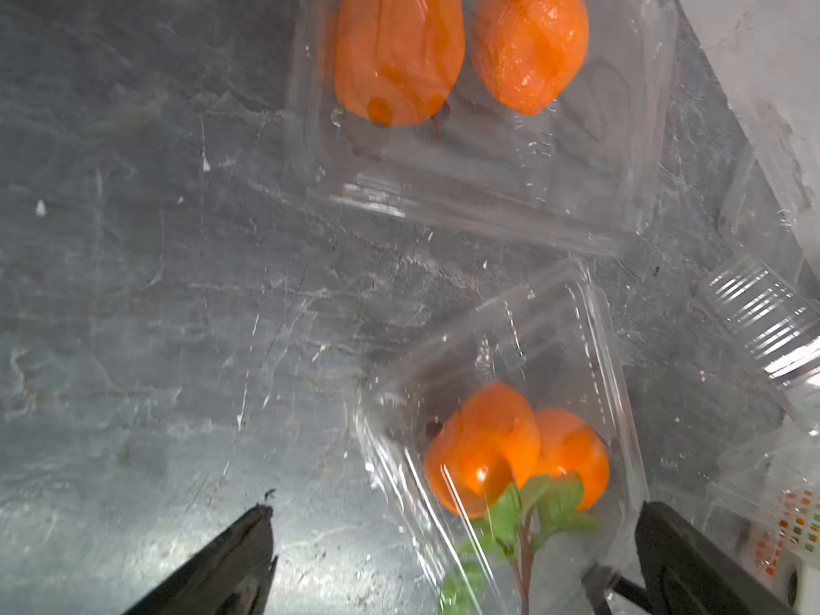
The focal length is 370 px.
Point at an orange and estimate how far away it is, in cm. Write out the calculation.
Pixel: (399, 52)
Endpoints: (335, 62), (462, 62)
Size in pixels = 462 - 335 = 127 px
Real size ≈ 5.0 cm
Distance = focal length × real size / size in pixels = 370 × 5.0 / 127 = 14.6 cm
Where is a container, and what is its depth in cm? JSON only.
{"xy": [551, 177], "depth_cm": 24.5}
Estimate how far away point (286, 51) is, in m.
0.162
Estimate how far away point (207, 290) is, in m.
0.157
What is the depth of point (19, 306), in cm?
13.0
